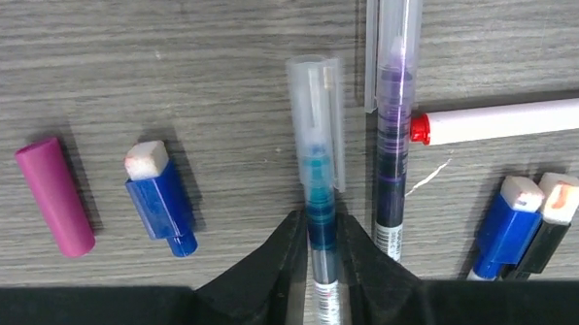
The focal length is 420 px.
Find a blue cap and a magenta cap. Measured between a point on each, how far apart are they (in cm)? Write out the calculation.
Blue cap: pixel (159, 198), depth ≈ 12.8 cm
Magenta cap: pixel (40, 158), depth ≈ 12.3 cm
Difference in the image plane ≈ 3.6 cm
Depth difference = 12.8 - 12.3 = 0.5 cm
Distance = √(difference in the image plane² + depth difference²) = √(3.6² + 0.5²) = 3.6 cm
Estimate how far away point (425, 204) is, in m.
0.15
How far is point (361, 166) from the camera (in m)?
0.14
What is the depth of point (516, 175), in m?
0.15
